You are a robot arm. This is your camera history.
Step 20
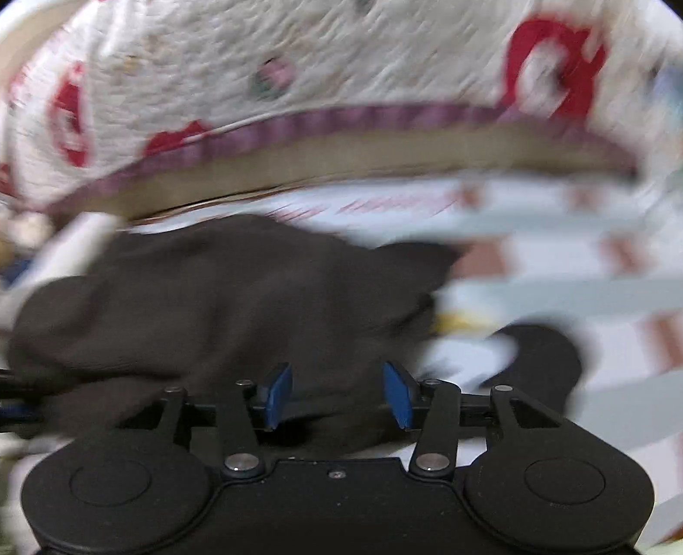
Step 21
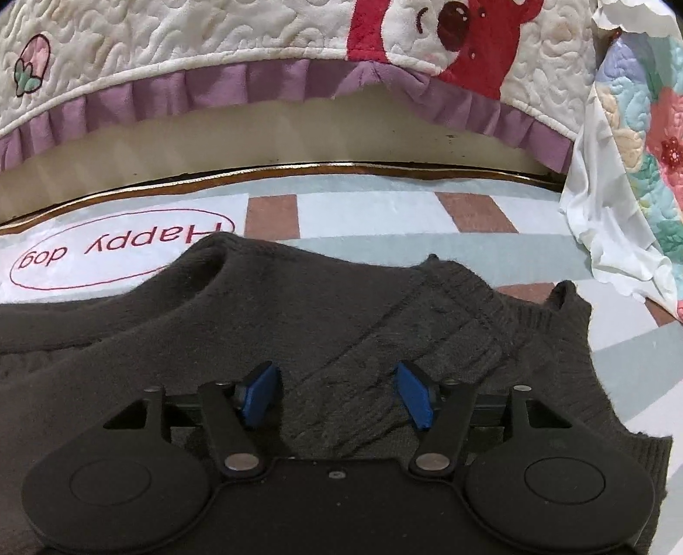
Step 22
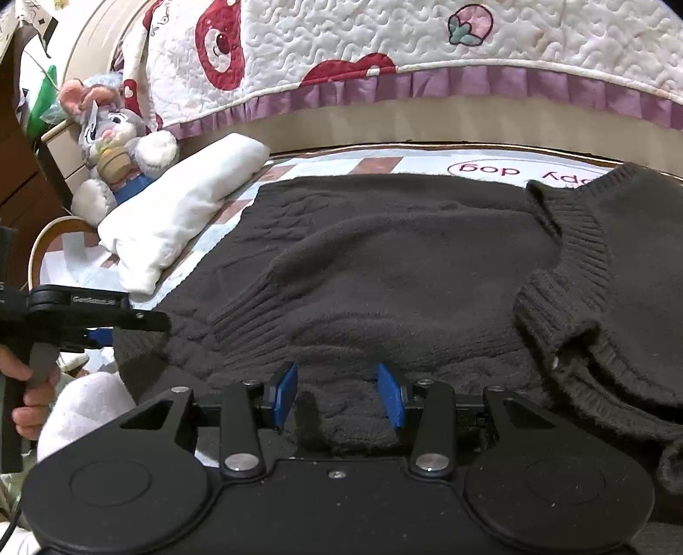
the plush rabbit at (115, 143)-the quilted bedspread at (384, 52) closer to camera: the quilted bedspread
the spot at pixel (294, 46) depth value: 0.474 meters
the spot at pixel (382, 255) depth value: 0.224 meters
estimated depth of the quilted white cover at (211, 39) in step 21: 0.217 meters
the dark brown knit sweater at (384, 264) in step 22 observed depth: 0.220 meters
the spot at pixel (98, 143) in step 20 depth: 0.503 meters
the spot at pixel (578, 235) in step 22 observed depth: 0.180 meters
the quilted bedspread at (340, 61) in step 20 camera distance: 0.396 meters
